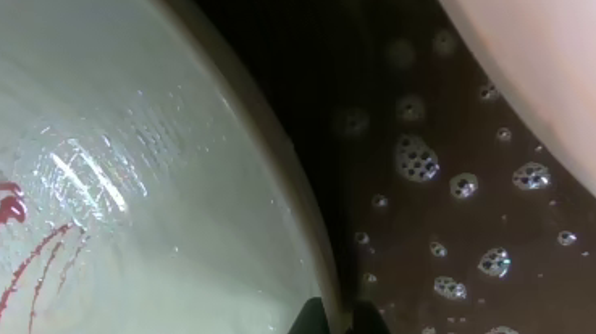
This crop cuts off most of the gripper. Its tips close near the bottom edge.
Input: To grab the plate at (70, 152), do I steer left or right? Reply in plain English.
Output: My answer: left.
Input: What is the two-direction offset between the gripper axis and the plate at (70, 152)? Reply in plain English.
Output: Move 5.3 cm left and 2.5 cm up.
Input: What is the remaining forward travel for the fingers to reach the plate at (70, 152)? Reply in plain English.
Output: The plate at (70, 152) is 2.0 cm ahead.
